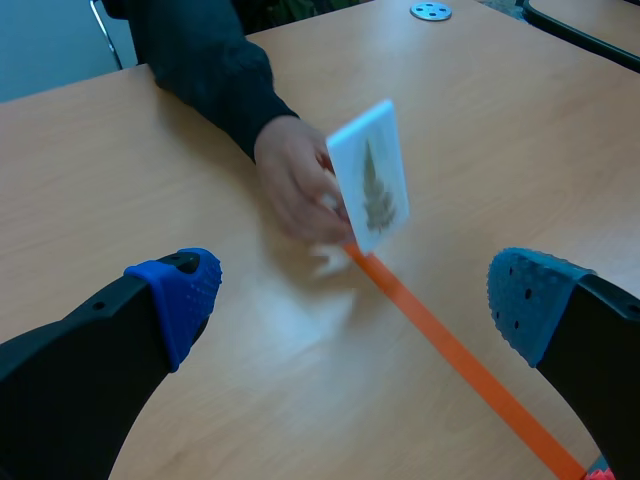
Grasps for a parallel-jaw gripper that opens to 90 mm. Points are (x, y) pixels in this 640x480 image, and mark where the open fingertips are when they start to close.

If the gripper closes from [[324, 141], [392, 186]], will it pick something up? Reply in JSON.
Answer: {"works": true}

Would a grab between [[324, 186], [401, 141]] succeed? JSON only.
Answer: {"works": true}

